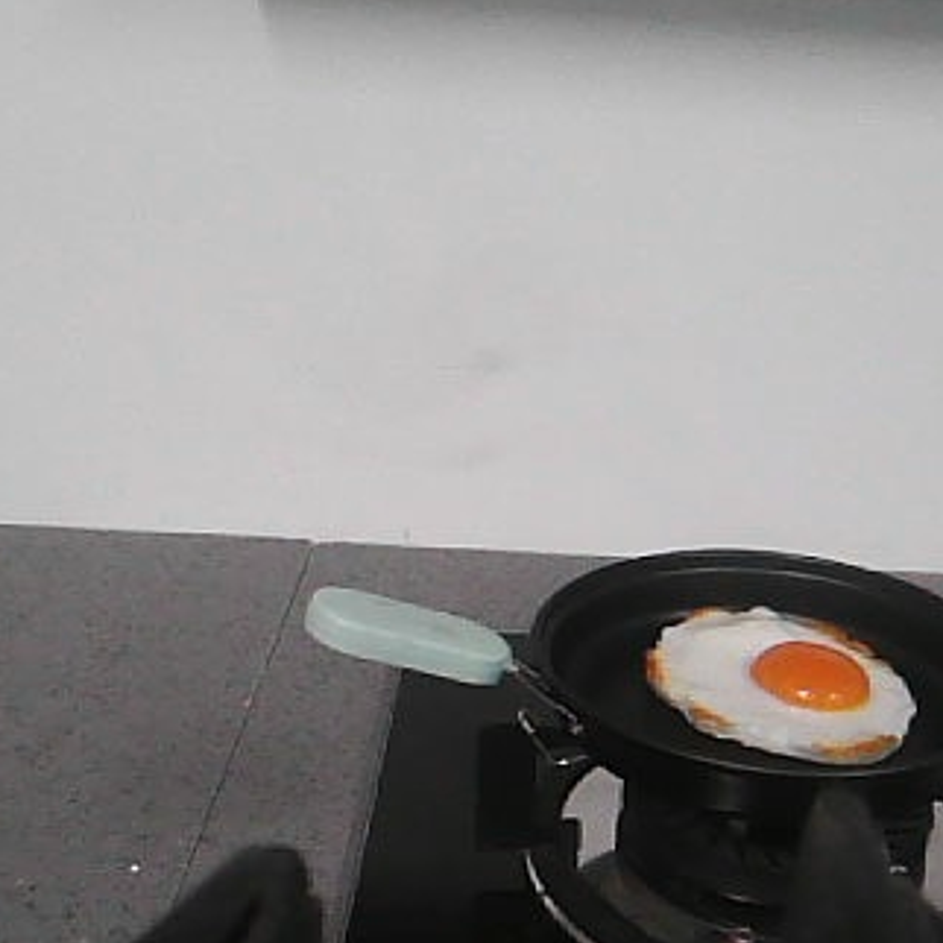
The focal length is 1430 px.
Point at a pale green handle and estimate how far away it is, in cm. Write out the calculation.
Pixel: (408, 634)
Edges: (305, 611), (512, 663)
Span in pixels = sqrt((512 - 305)^2 + (663 - 611)^2) = 213 px
Actual span: about 6.5 cm
Distance from the camera = focal length * actual span / span in pixels = 1430 * 6.5 / 213 = 43.6 cm
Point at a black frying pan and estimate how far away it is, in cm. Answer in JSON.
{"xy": [777, 786], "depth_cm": 41.5}
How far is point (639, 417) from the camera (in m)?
0.731
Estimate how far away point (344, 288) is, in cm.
69.5
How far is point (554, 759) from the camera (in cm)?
47.9
